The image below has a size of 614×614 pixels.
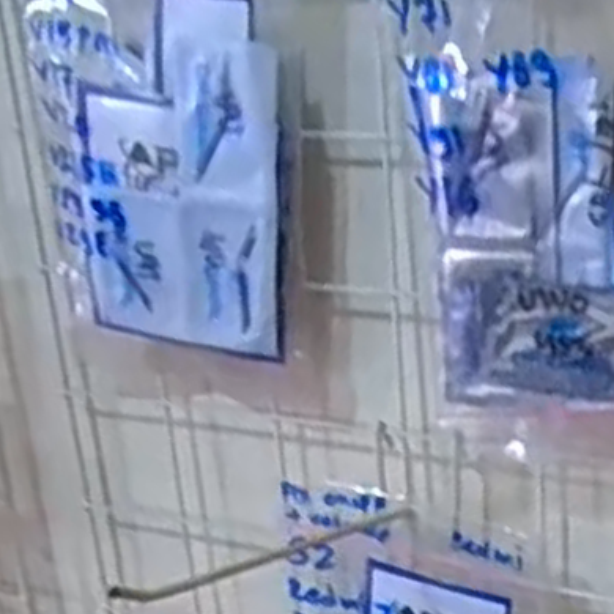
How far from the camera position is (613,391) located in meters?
0.40

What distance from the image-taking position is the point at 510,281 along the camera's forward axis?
1.349 feet

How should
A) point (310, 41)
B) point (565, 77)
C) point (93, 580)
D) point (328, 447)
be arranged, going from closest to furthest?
point (565, 77), point (310, 41), point (328, 447), point (93, 580)

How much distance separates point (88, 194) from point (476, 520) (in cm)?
20.7

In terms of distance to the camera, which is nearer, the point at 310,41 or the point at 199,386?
the point at 310,41

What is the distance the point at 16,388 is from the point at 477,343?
265mm

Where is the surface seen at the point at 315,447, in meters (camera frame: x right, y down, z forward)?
(0.004, 0.061, 0.511)

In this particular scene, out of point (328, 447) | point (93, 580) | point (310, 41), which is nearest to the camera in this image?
point (310, 41)

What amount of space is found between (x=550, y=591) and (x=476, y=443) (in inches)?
2.64

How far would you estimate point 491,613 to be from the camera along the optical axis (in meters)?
0.46

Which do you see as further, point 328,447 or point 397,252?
point 328,447

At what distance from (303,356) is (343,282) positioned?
3.5 centimetres

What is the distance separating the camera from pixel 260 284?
1.523ft

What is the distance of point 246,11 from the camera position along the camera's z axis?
44.9cm

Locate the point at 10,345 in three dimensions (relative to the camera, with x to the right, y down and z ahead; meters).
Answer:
(-0.143, 0.020, 0.586)

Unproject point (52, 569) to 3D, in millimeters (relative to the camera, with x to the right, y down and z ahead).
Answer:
(-131, 136, 610)

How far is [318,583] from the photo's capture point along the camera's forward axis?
49.7 centimetres

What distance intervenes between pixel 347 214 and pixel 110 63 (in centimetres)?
10.8

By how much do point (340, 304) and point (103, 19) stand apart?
0.14 metres

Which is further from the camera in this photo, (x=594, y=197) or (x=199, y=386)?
(x=199, y=386)

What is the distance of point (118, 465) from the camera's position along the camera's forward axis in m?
0.57

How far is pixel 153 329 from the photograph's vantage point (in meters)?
0.50

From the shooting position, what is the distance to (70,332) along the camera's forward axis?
544 mm
